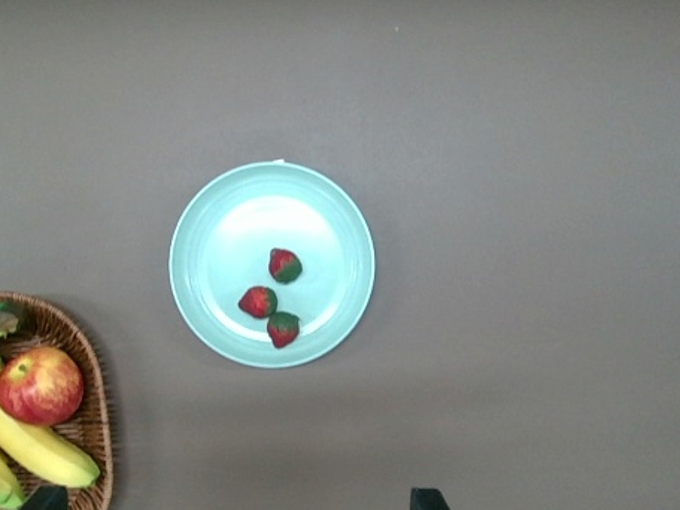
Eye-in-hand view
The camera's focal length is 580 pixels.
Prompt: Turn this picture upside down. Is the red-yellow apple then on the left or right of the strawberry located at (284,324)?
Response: right

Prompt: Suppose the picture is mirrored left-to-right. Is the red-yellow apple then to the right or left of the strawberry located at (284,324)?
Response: right

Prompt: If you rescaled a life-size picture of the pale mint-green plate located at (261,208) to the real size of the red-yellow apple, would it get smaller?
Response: yes

